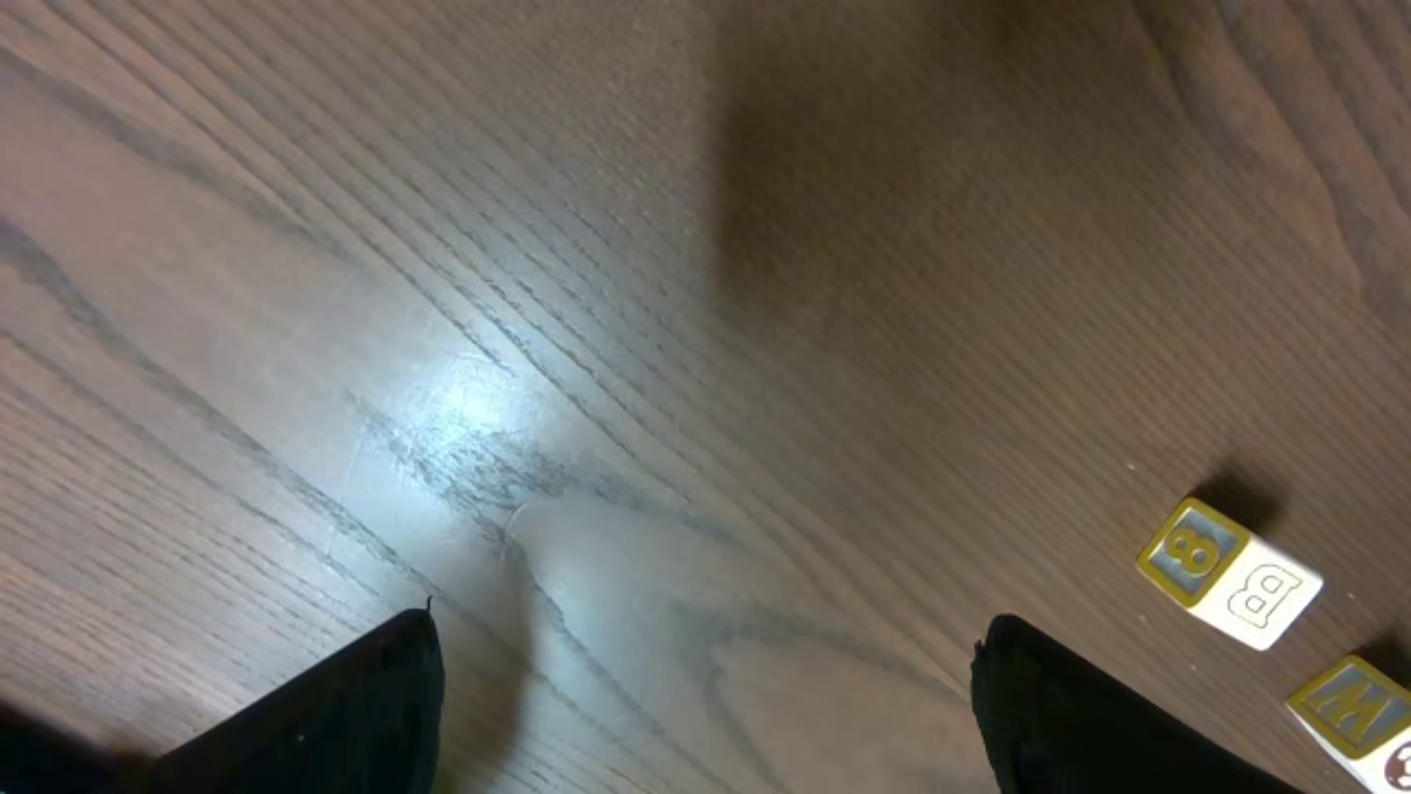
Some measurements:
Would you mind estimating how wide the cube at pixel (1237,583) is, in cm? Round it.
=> 3 cm
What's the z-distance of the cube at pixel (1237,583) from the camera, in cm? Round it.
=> 21 cm
